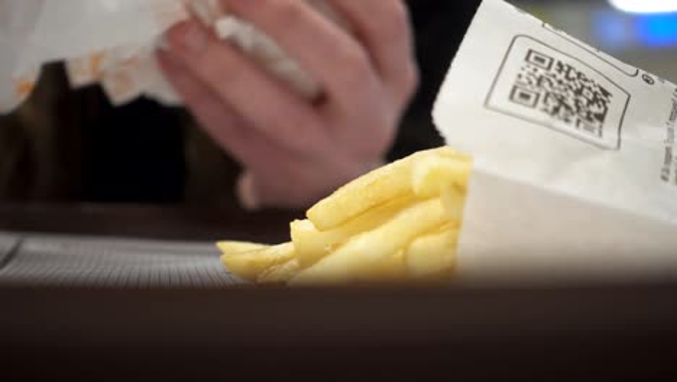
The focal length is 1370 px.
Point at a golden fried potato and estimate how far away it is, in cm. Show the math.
Position in the image: (371, 190)
Edges: (310, 220), (450, 149)
Apparent size = √((450 − 310)² + (220 − 149)²) = 157 px
Physical size ≈ 5.3 cm
Depth = focal length × physical size ÷ apparent size = 1370 × 5.3 ÷ 157 = 46.2 cm
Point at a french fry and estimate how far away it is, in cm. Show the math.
Position in the image: (376, 249)
Edges: (291, 284), (444, 211)
Apparent size = √((444 − 291)² + (284 − 211)²) = 170 px
Physical size ≈ 5.3 cm
Depth = focal length × physical size ÷ apparent size = 1370 × 5.3 ÷ 170 = 42.7 cm
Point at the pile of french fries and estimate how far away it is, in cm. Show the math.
Position in the image: (369, 229)
Edges: (239, 275), (465, 194)
Apparent size = √((465 − 239)² + (275 − 194)²) = 240 px
Physical size ≈ 7.7 cm
Depth = focal length × physical size ÷ apparent size = 1370 × 7.7 ÷ 240 = 44.0 cm
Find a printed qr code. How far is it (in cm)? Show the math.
Position in the image: (560, 94)
Edges: (502, 68), (621, 122)
Apparent size = √((621 − 502)² + (122 − 68)²) = 131 px
Physical size ≈ 4.4 cm
Depth = focal length × physical size ÷ apparent size = 1370 × 4.4 ÷ 131 = 46.0 cm
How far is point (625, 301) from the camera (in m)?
0.30
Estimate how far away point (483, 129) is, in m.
0.42
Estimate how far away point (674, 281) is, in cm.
30.0
